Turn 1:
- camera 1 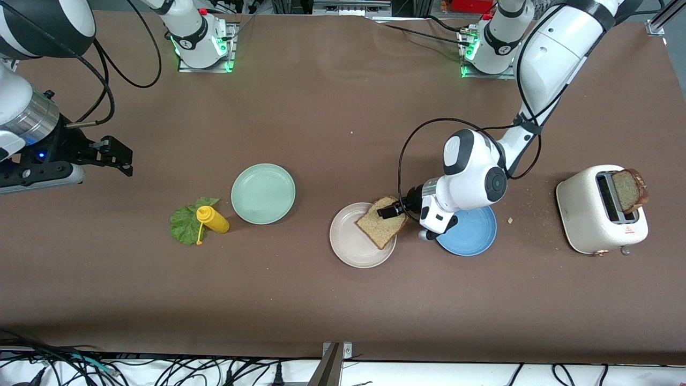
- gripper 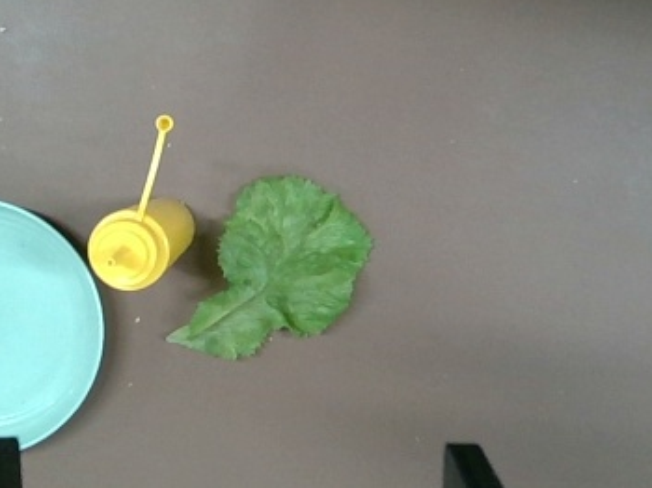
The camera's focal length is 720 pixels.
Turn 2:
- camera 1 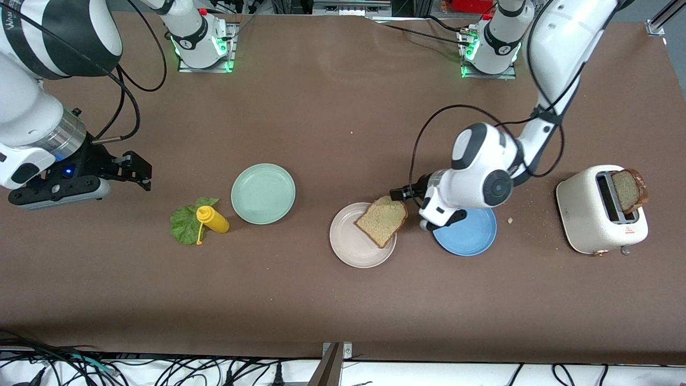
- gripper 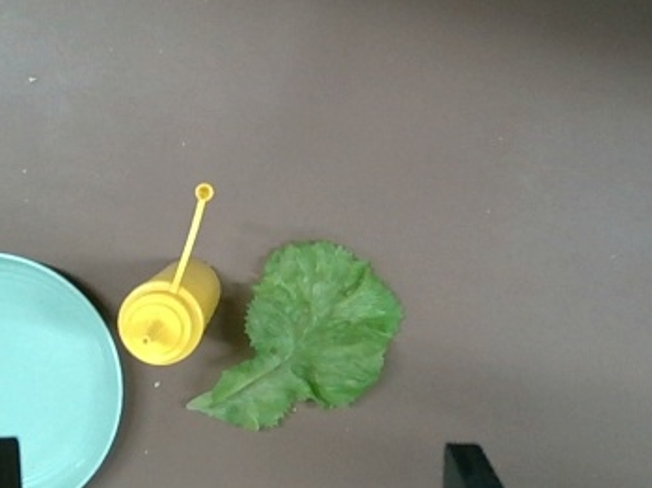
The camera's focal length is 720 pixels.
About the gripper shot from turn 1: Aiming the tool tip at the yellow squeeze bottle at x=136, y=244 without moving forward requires 7.1 centimetres to the left and 0.4 centimetres up.
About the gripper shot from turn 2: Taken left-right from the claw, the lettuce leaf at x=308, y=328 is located 3.0 centimetres to the right.
